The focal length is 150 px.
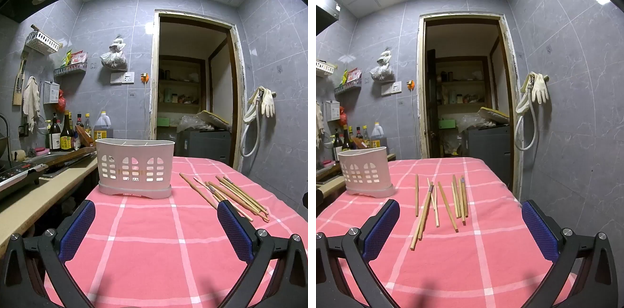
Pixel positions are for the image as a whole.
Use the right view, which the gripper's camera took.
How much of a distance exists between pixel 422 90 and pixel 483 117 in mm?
737

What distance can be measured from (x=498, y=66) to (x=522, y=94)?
1019 millimetres

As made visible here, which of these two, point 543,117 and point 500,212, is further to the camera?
point 543,117

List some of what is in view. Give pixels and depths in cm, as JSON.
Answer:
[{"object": "white slotted utensil holder", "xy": [366, 173], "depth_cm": 30.9}, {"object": "pink checked tablecloth", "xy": [460, 261], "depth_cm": 14.9}, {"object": "open doorway", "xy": [465, 95], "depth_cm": 222.5}]

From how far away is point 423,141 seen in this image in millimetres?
1017

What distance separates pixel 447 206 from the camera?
28.8 centimetres

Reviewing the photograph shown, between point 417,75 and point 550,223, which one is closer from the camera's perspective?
point 550,223

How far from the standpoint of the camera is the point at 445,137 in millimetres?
2279

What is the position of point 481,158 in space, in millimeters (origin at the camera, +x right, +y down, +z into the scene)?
(111, 41, 1440)

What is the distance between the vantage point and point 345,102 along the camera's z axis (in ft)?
2.83

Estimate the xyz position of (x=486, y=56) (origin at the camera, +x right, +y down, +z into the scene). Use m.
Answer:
(0.303, -1.628, 2.029)

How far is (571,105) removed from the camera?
591 millimetres

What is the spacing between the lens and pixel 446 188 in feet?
1.27

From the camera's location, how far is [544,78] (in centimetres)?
74.6

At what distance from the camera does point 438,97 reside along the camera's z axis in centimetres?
212.6

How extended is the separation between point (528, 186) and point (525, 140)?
1.258 ft

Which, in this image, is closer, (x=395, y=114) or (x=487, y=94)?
(x=395, y=114)

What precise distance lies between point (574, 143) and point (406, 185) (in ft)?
2.54
